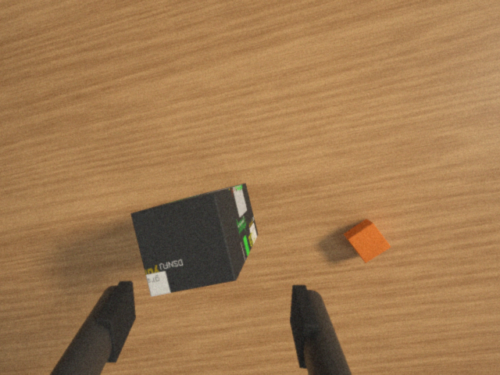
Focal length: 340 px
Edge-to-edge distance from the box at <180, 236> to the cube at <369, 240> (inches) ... 2.8
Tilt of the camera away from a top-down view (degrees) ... 7
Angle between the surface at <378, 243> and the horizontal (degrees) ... 0
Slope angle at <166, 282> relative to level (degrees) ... 0
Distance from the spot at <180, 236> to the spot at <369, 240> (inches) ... 6.2
